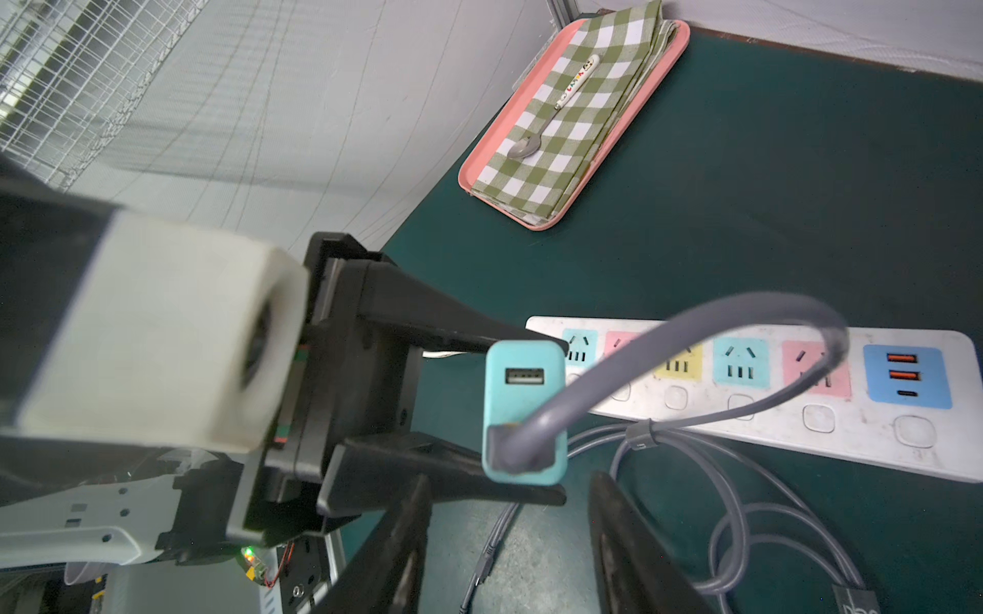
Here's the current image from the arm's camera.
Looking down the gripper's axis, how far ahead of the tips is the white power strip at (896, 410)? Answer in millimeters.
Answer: around 99 millimeters
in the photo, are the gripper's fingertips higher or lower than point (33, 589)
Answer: higher
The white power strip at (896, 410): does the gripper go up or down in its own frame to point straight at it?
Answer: down
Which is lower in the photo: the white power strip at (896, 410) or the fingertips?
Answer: the fingertips
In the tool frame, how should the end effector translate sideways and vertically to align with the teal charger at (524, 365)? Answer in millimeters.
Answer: right: 5 millimeters / up: 24 millimeters
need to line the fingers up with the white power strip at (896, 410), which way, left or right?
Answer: right
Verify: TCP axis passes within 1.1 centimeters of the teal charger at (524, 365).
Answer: nope
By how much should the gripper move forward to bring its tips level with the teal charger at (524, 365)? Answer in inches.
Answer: around 0.9 inches
